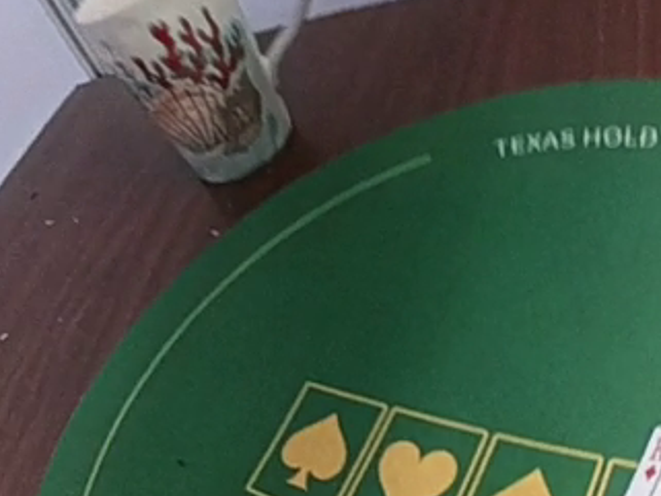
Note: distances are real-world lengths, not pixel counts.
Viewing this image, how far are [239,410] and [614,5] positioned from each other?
13.24 inches

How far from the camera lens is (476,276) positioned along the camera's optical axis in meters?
0.303

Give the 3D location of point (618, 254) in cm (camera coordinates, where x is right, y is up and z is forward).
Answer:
(12.2, -0.4, 27.7)

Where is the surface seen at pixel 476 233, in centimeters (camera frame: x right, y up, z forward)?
(6.9, 0.7, 32.1)

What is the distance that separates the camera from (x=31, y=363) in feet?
1.329

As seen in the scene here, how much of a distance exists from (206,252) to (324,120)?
119mm

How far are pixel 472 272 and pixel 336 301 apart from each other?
6.7cm

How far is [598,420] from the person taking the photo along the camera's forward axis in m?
0.233

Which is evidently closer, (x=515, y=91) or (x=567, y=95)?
(x=567, y=95)

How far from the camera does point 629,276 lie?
0.876ft

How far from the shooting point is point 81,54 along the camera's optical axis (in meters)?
0.721

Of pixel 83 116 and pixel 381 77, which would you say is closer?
pixel 381 77

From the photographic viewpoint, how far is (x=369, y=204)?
1.203 ft

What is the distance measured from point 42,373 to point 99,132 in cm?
26.8

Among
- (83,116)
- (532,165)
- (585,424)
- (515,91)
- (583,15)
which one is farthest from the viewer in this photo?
(83,116)

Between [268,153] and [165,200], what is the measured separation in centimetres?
8.2

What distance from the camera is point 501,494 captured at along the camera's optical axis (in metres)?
0.231

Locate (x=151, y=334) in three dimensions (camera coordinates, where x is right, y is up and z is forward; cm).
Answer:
(-9.8, -4.8, 37.1)

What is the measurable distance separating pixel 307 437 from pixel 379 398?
35mm

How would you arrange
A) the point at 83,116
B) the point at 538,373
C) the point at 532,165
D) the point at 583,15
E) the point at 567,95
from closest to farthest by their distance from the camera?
the point at 538,373 → the point at 532,165 → the point at 567,95 → the point at 583,15 → the point at 83,116

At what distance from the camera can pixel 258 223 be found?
398 millimetres

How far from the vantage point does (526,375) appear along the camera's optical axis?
0.259 metres
